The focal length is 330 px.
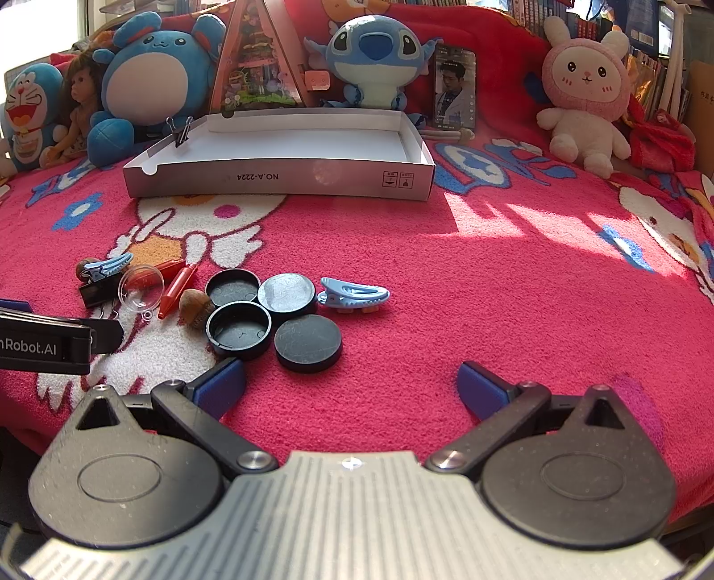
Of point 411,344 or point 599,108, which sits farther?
point 599,108

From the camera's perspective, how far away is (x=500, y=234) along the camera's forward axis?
0.248 meters

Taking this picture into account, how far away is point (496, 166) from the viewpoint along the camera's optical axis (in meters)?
0.365

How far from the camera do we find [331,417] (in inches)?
5.28

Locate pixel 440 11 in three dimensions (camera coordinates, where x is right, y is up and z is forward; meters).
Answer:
(0.158, 0.488, 0.431)

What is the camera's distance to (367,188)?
278 mm

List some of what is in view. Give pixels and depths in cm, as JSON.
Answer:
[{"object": "pink rabbit plush", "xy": [585, 93], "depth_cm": 37.2}, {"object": "black lids", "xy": [308, 342], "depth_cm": 15.8}]

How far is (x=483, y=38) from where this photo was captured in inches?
16.96

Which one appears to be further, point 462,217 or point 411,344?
point 462,217

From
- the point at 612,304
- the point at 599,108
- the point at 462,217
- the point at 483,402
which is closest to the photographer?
the point at 483,402

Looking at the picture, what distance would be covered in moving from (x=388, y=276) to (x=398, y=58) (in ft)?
1.213

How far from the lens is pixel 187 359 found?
5.95 inches

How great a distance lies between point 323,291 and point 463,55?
20.71 inches

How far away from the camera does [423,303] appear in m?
0.192

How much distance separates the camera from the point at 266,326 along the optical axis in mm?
165

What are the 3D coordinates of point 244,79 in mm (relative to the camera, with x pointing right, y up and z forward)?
(-172, 327, 441)

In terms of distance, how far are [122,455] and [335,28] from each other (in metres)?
0.627

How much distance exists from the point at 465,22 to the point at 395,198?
440 millimetres
